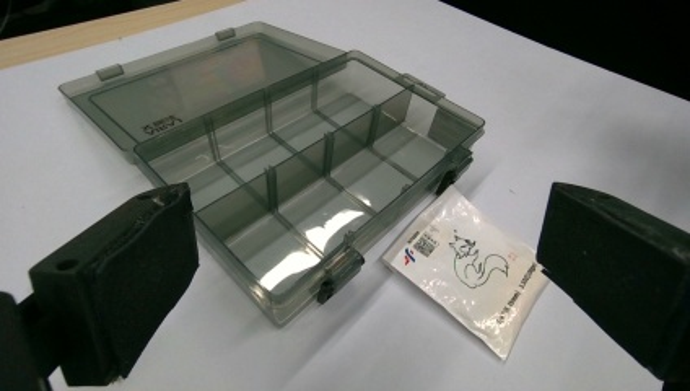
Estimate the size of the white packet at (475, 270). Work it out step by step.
Real size ≈ 8.3 cm
Endpoints: (415, 221), (527, 313)
Size in pixels = √((527 - 415)² + (313 - 221)²) = 145 px
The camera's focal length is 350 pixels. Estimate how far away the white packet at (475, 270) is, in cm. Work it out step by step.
Depth = focal length × real size / size in pixels = 350 × 8.3 / 145 = 20.0 cm
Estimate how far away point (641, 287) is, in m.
0.064
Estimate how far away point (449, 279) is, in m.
0.208
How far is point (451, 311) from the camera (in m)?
0.196
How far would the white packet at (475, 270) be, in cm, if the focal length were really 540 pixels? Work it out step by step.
Depth = focal length × real size / size in pixels = 540 × 8.3 / 145 = 30.9 cm
